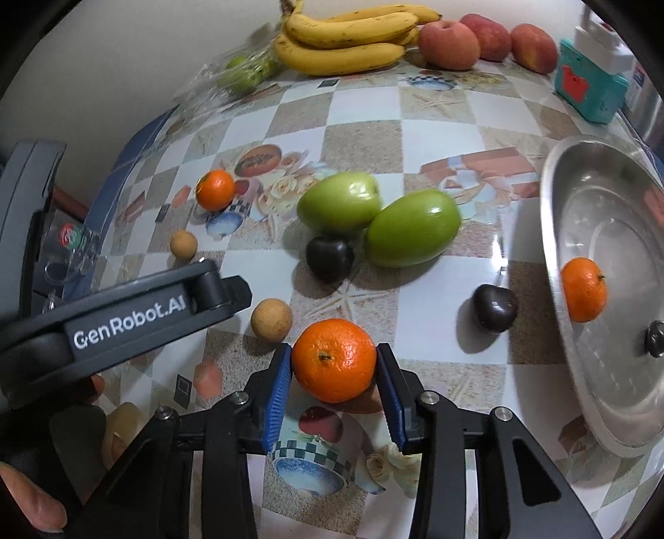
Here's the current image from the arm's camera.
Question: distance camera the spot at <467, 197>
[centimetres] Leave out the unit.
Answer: 14.5

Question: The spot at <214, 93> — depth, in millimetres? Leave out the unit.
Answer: 275

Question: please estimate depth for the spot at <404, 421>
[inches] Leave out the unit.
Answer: 2.7

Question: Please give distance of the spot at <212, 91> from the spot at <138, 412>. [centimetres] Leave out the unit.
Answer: 43.1

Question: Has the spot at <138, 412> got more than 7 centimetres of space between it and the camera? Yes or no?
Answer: yes

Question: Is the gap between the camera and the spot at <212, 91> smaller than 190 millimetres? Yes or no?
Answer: no

